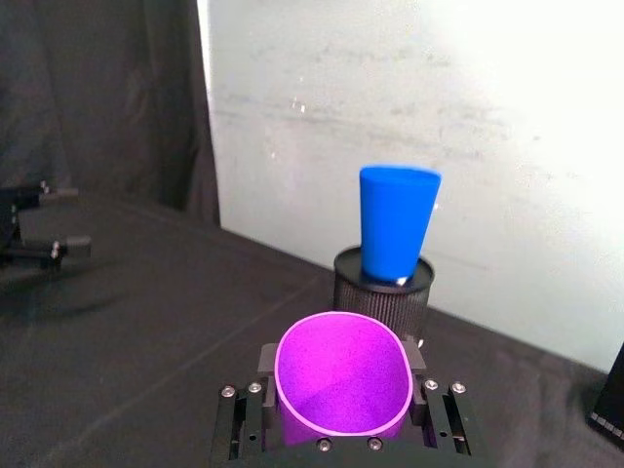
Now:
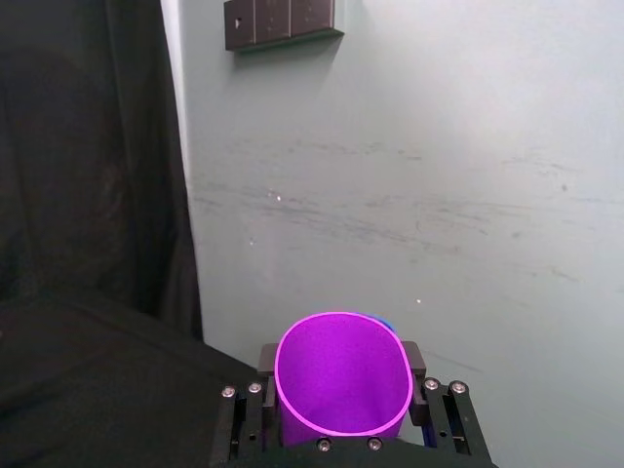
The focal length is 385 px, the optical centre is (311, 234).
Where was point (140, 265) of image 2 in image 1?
[165, 174]
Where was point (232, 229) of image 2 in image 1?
[254, 142]
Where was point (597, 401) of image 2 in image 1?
[591, 291]
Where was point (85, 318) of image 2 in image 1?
[123, 211]
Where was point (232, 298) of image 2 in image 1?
[252, 211]
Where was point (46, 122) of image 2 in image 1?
[72, 18]
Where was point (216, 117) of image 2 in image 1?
[240, 24]
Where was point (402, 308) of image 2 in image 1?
hidden
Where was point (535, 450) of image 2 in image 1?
[530, 338]
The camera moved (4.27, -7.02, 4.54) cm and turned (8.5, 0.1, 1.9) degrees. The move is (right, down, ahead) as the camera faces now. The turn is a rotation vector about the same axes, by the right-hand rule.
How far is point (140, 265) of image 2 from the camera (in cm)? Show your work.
Match in image 1: (165, 174)
Lens distortion: small
With the camera's turn undone = (165, 174) rotated by (-8.5, -0.1, -1.9) degrees = (165, 236)
Shift in y = 236 - 265 = -29 px
Pixels from centre = 236 - 234 = 2 px
Depth = (focal length * move down - pixels from centre * move ahead) / shift = (385 * (-7.02) - 2 * 4.54) / (-29) = (-2702.7 - 9.08) / (-29) = -2711.78 / (-29) = 93.5 cm
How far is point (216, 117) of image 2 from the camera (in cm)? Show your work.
Match in image 1: (240, 24)
Lens distortion: small
With the camera's turn undone = (240, 24) rotated by (-8.5, -0.1, -1.9) degrees = (238, 95)
Shift in x = 238 - 216 = 22 px
Pixels from centre = 238 - 311 = -73 px
Depth = (focal length * move right - pixels from centre * move ahead) / shift = (385 * 4.27 - (-73) * 4.54) / 22 = (1643.95 - (-331.42)) / 22 = 1975.37 / 22 = 89.8 cm
